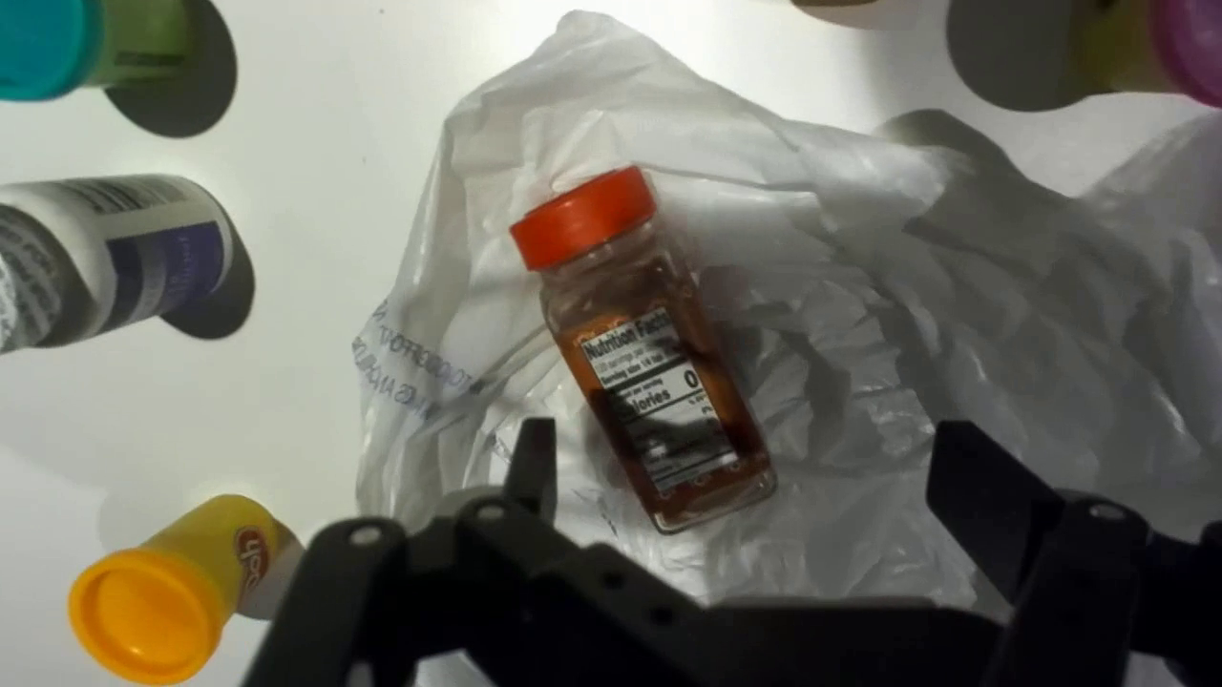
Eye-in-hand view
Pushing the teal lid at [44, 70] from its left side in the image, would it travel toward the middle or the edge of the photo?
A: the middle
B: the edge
A

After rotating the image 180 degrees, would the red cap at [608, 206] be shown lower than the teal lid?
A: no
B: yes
A

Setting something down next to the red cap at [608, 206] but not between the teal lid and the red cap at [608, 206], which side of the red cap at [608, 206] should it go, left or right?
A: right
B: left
A

